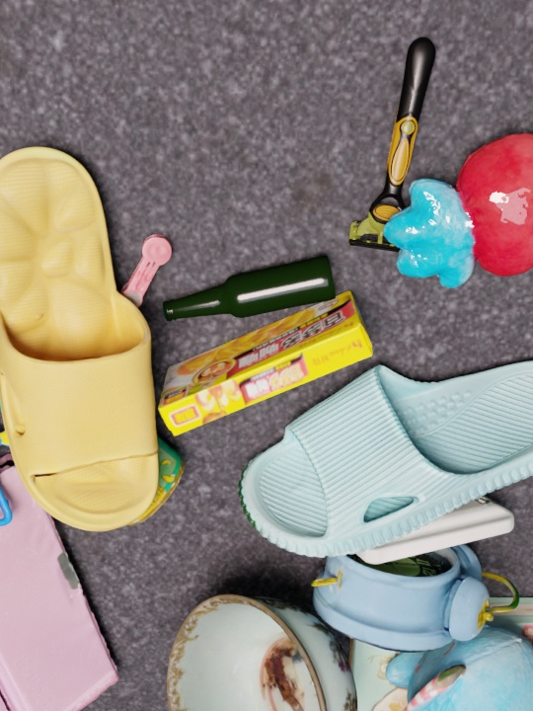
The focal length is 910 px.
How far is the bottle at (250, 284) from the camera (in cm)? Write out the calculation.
Opposite edges: (162, 311), (332, 274)
True size across the line of sight ≈ 12.4 cm
Size in the image = √((332 - 162)² + (311 - 274)²) = 174 px
Depth = focal length · true size / size in the image = 910 · 12.4 / 174 = 64.9 cm
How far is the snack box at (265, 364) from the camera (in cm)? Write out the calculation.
Opposite edges: (157, 407), (363, 323)
True size across the line of sight ≈ 15.9 cm
Size in the image = √((363 - 157)² + (407 - 323)²) = 222 px
Depth = focal length · true size / size in the image = 910 · 15.9 / 222 = 65.2 cm
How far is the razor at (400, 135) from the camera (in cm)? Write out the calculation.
Opposite edges: (413, 41), (371, 248)
True size across the line of sight ≈ 14.3 cm
Size in the image = √((413 - 371)² + (248 - 41)²) = 211 px
Depth = focal length · true size / size in the image = 910 · 14.3 / 211 = 61.7 cm
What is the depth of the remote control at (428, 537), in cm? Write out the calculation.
Opposite edges: (357, 555), (514, 515)
True size across the line of sight ≈ 12.5 cm
Size in the image = √((514 - 357)² + (555 - 515)²) = 162 px
Depth = focal length · true size / size in the image = 910 · 12.5 / 162 = 70.2 cm
